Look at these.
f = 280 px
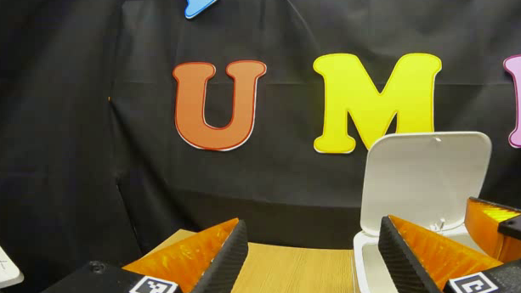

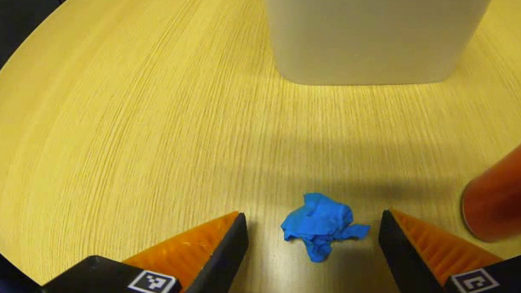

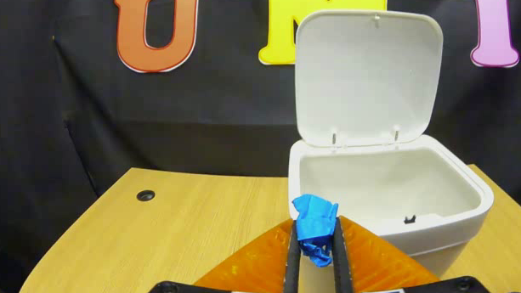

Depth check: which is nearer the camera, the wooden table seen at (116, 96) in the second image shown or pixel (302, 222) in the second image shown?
pixel (302, 222) in the second image shown
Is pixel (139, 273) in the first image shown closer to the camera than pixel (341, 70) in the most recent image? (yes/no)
yes
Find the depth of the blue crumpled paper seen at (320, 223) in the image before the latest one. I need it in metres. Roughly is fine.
0.15
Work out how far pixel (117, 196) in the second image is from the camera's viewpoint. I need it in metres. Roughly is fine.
0.20
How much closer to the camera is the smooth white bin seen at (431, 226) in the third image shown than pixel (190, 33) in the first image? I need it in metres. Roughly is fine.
0.56
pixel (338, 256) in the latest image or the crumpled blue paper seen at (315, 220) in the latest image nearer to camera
pixel (338, 256) in the latest image
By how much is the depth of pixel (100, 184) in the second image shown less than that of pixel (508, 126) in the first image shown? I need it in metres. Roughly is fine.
0.29
